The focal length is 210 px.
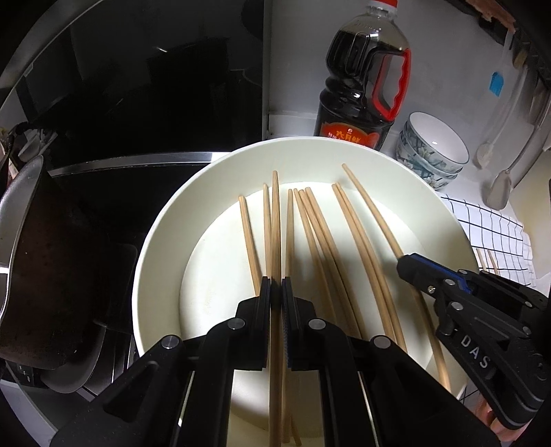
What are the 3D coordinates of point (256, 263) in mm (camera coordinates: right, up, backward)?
(-17, -30, -182)

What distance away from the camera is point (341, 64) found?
0.160m

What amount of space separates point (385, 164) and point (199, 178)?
185mm

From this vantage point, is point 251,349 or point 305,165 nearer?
point 251,349

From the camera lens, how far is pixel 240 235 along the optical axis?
0.654ft

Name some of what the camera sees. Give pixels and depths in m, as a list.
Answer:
- plate (165, 220): 0.145 m

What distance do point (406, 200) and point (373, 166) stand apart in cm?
5.3

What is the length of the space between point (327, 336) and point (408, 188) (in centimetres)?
19.5

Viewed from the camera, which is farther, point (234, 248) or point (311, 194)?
point (311, 194)

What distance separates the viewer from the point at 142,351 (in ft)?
0.299

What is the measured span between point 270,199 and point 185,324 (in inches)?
5.87

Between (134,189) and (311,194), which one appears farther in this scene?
(134,189)

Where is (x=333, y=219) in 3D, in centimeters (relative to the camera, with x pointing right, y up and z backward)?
(6.0, 1.1, -21.4)

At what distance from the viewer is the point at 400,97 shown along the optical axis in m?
0.170

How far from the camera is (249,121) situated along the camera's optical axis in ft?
0.802

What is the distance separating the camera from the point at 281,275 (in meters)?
0.182

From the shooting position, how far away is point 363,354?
0.210 feet

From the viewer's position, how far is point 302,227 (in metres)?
0.207
